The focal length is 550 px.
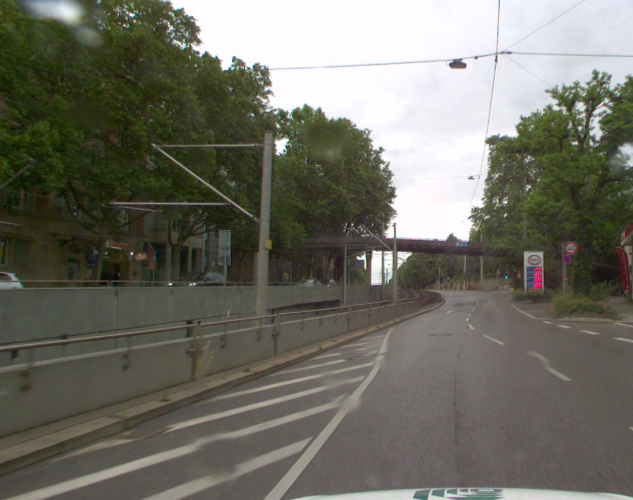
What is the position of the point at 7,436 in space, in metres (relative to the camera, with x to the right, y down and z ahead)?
(-2.85, 1.80, 6.06)

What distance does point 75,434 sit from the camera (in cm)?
618

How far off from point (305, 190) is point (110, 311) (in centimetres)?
5150

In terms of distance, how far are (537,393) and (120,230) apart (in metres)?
39.4

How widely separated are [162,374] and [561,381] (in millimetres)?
5969

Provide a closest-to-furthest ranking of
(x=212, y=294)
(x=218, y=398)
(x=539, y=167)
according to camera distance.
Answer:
(x=218, y=398), (x=539, y=167), (x=212, y=294)

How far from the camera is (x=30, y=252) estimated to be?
42.8m

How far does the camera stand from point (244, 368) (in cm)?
1072

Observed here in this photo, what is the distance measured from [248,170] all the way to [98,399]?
136ft

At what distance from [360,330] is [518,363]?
1011 centimetres

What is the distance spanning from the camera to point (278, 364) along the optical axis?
11274mm

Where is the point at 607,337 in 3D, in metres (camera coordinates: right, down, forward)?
(8.13, 2.39, 13.75)

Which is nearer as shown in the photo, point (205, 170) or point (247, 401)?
point (247, 401)

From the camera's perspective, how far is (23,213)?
139 feet

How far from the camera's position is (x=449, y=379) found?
28.4ft

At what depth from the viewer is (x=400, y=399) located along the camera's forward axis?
729cm

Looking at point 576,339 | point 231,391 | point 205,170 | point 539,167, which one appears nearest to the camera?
point 231,391

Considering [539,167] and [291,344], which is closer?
[291,344]

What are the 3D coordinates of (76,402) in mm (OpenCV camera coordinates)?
(-2585, 1735, 6975)

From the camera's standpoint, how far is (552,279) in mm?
49207

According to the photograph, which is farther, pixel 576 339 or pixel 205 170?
pixel 205 170

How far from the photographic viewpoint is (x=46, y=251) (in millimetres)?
44000

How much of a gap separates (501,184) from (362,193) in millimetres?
20282
